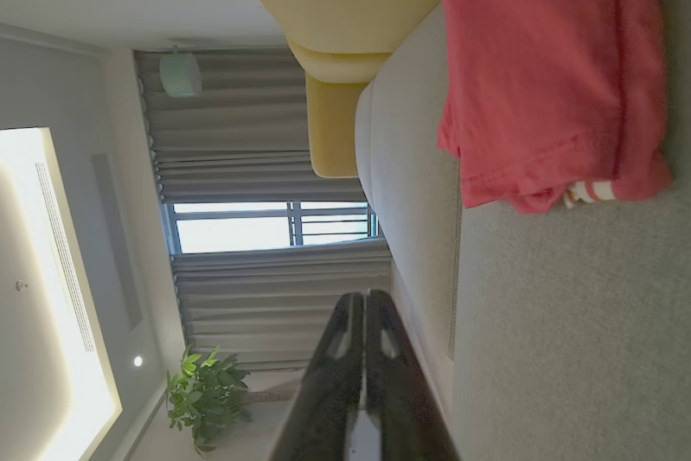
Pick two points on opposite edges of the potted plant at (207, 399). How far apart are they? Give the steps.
True size ≈ 60.2 cm
Opposite edges: (167, 403), (242, 397)
Size in the image = sqrt((242 - 167)^2 + (403 - 397)^2) = 75 px
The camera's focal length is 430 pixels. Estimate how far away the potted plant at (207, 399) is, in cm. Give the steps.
Distance from the camera = focal length * true size / size in the image = 430 * 60.2 / 75 = 345.1 cm
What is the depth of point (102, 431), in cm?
296.5
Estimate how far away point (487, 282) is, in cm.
31.4
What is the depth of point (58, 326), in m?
2.570
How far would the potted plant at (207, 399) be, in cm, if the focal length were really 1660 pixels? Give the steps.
Distance from the camera = focal length * true size / size in the image = 1660 * 60.2 / 75 = 1332.4 cm
